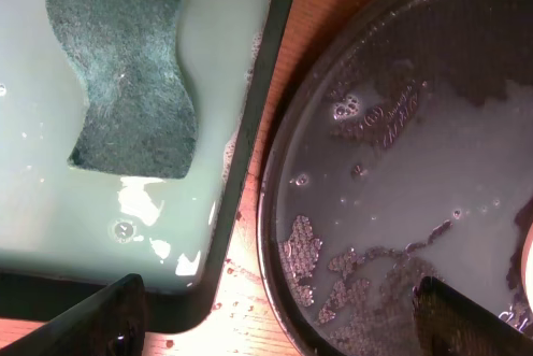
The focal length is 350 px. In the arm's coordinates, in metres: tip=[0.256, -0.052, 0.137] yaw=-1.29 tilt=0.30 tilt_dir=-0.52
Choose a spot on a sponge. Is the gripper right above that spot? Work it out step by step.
Sponge: at (112, 13)
Where the gripper would land: (233, 169)
Offset right in the picture ≈ -0.061 m
Offset up in the picture ≈ 0.091 m
Picture right, in the arm's axes = (cos(yaw), sin(yaw)) = (cos(-1.29), sin(-1.29)) = (0.277, -0.961)
Picture up, in the arm's axes = (-sin(yaw), cos(yaw)) = (0.961, 0.277)
Move = offset right × picture right + offset up × picture up = -0.061 × (0.277, -0.961) + 0.091 × (0.961, 0.277) = (0.071, 0.084) m
Goal = tip + move = (0.256, -0.052) + (0.071, 0.084) = (0.327, 0.032) m
Distance to move = √(0.071² + 0.084²) = 0.110 m
Lined up (within 0.02 m)? 0.110 ≥ 0.02, so no
